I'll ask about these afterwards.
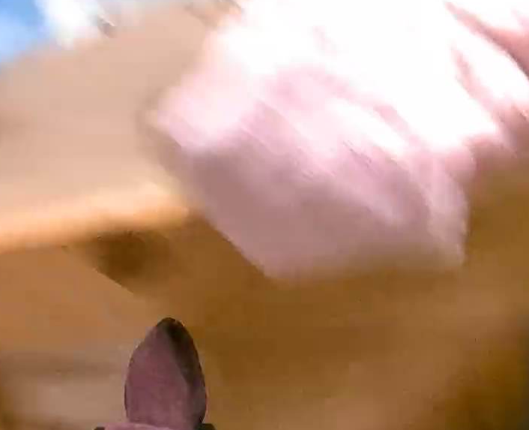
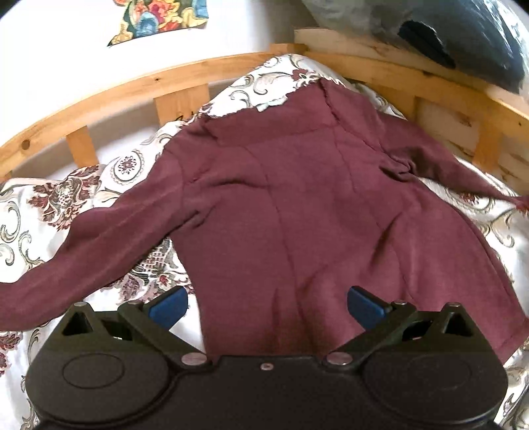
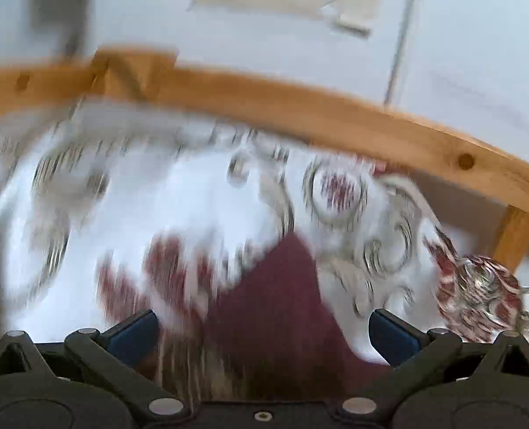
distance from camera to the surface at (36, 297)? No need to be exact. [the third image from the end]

7 inches

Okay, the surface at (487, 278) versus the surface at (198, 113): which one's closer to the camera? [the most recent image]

the surface at (487, 278)

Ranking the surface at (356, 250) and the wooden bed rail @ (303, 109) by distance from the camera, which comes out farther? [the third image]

the wooden bed rail @ (303, 109)

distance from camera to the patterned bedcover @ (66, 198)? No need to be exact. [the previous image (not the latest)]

13 inches

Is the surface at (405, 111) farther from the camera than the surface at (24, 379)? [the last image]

yes

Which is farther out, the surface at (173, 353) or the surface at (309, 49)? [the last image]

the surface at (309, 49)

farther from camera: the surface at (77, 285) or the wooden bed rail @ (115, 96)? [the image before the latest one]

the wooden bed rail @ (115, 96)

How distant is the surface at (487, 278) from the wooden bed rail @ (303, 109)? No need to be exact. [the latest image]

12 inches

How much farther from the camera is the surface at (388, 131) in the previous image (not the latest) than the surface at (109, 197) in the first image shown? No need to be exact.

7 inches

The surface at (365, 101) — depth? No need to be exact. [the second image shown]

16 inches

